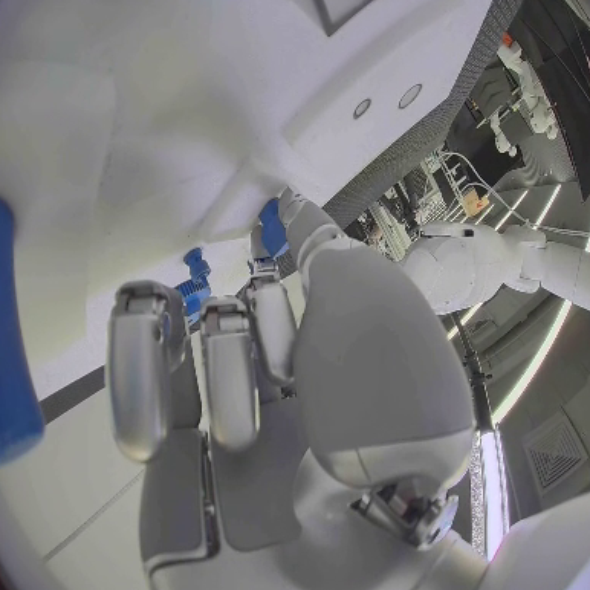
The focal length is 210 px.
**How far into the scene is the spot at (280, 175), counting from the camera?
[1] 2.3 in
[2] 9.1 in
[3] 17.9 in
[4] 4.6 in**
[4] 4.6 in

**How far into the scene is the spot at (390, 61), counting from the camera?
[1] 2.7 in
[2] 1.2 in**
[1] 2.7 in

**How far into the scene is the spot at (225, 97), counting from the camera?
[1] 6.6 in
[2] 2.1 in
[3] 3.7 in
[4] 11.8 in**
[2] 2.1 in

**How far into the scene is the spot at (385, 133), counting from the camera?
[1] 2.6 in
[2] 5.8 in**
[2] 5.8 in

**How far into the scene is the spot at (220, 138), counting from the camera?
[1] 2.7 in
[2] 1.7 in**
[1] 2.7 in

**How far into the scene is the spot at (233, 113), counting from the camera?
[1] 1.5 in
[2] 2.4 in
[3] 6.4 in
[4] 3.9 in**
[2] 2.4 in

